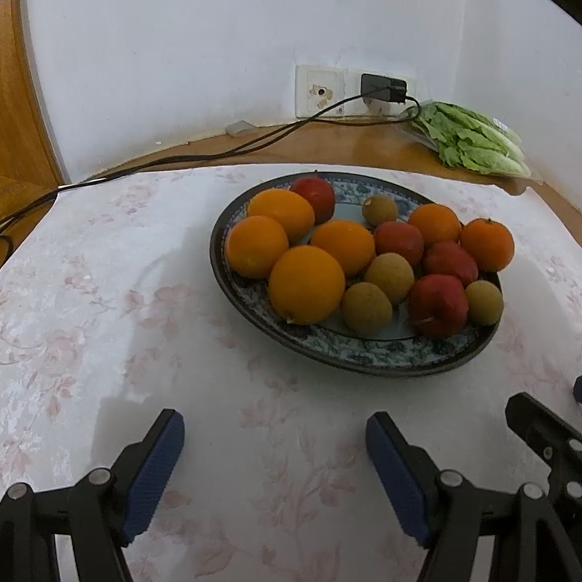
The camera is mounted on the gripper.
> Measure the width of the orange near column 306, row 280 from the image.
a) 3.4 cm
b) 1.0 cm
c) 1.9 cm
a) 3.4 cm
> Distance of the orange near column 306, row 280 from the lens?
a) 12.5 cm
b) 23.0 cm
c) 6.7 cm
a) 12.5 cm
